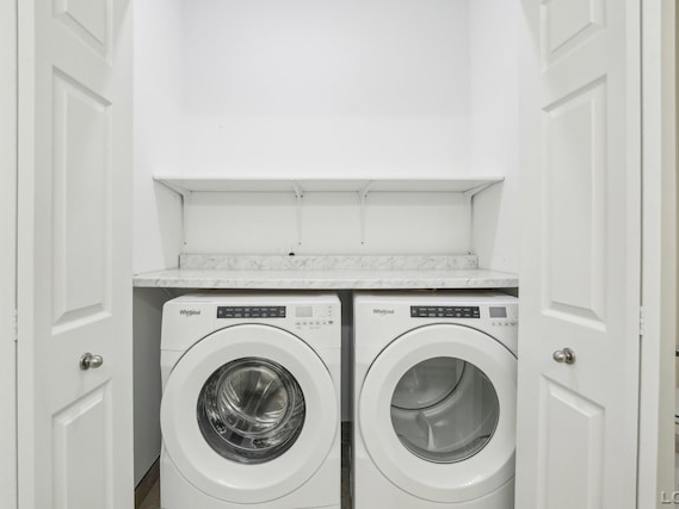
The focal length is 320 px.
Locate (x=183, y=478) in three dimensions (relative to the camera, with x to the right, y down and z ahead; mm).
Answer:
(-562, 804, 1118)

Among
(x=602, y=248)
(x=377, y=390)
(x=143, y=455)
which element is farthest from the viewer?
(x=143, y=455)

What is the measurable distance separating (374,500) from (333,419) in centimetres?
33

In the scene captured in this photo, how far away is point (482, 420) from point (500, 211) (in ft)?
3.07

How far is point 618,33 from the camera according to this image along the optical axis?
720 millimetres

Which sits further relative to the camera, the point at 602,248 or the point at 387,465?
the point at 387,465

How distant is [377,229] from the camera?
1.87 metres

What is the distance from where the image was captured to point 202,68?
1.83m

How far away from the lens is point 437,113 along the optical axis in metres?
1.89

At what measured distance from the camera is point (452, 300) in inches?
47.6

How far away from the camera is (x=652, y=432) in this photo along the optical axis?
0.71m

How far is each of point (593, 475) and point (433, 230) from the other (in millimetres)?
1275

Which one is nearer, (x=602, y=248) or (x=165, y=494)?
(x=602, y=248)

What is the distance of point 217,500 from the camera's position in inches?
44.1

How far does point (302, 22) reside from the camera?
1.86 meters

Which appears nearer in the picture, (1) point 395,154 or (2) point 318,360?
(2) point 318,360

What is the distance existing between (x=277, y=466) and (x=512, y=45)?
6.57ft

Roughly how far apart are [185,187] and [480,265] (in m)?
1.69

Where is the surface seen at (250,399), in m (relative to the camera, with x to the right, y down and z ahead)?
(-0.36, 0.59, 1.26)

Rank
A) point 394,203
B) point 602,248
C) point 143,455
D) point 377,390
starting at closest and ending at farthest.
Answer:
point 602,248, point 377,390, point 143,455, point 394,203

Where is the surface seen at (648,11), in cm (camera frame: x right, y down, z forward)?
(65, -51, 68)

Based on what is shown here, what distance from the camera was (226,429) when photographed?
1.22 metres

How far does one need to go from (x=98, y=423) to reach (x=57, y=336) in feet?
1.06
